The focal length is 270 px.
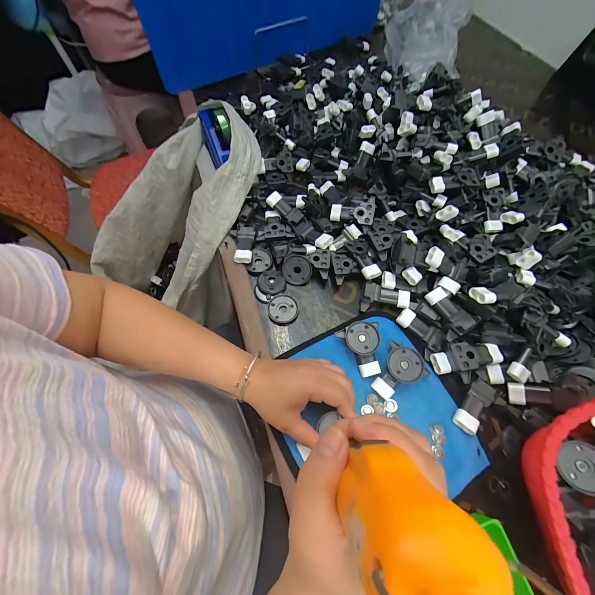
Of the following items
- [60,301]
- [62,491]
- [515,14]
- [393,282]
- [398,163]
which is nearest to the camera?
[62,491]

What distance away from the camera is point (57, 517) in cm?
16.2

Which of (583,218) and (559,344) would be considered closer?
(559,344)

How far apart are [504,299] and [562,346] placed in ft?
0.307

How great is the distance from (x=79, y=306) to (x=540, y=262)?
0.569 meters

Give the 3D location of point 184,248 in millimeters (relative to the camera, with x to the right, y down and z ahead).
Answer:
(-205, -89, 492)

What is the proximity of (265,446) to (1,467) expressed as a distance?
0.722 m

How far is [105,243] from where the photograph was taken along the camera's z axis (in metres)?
0.599

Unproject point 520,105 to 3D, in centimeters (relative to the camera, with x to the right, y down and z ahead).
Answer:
(50.1, -43.3, 61.5)

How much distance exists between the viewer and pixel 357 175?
18.87 inches

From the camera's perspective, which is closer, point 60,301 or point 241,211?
point 60,301

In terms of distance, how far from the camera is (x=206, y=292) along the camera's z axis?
58.3 centimetres

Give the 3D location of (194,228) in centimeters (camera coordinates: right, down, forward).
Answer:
(-16.9, -11.2, 44.6)

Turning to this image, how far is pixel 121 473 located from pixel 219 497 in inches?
4.81

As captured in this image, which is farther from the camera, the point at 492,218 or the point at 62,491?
the point at 492,218

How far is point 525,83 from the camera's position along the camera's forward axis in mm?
642

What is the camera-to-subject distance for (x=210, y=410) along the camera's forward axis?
0.351 meters

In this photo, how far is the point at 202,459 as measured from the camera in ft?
0.942

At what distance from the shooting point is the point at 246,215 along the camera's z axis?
17.03 inches

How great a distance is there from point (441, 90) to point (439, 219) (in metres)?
0.263

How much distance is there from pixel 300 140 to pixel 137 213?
370mm

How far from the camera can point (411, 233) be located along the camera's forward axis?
1.317 ft

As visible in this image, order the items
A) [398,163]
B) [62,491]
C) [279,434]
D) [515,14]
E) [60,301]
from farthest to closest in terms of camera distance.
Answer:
1. [515,14]
2. [398,163]
3. [279,434]
4. [60,301]
5. [62,491]
